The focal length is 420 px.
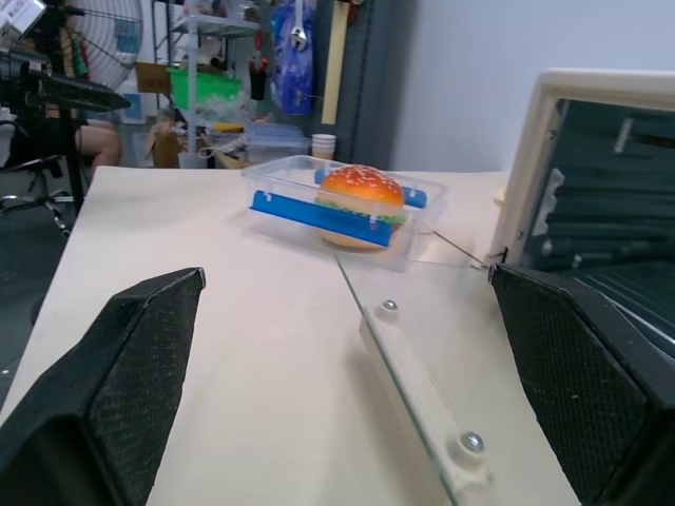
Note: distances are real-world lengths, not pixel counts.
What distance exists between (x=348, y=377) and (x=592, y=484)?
0.670 feet

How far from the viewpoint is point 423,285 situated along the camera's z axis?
401 millimetres

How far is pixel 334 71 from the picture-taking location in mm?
1080

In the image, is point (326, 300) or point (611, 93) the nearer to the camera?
point (611, 93)

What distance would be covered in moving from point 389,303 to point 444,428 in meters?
0.091

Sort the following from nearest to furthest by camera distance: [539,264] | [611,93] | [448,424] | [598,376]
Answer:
[598,376], [448,424], [611,93], [539,264]

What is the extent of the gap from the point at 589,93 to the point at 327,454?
0.265 m

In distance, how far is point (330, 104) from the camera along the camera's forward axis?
3.718ft

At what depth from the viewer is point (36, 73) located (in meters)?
0.352

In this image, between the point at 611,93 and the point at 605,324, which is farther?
the point at 611,93

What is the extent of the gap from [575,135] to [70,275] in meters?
0.404

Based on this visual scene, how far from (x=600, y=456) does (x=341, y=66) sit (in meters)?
1.134

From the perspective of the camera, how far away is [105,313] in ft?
0.234

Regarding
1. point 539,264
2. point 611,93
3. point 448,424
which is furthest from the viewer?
point 539,264

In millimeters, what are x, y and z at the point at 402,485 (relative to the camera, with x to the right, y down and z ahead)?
(33, 110, 194)

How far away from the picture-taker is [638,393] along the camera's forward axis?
57 millimetres

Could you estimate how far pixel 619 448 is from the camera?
60 millimetres

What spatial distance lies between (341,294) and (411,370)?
165 millimetres

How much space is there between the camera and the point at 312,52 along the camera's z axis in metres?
1.210

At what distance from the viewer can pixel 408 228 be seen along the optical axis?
1.314ft

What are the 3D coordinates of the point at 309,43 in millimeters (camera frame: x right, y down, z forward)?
(-63, -599, 1191)

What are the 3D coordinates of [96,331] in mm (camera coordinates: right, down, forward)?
(-38, 13, 68)

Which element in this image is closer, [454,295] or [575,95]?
[575,95]
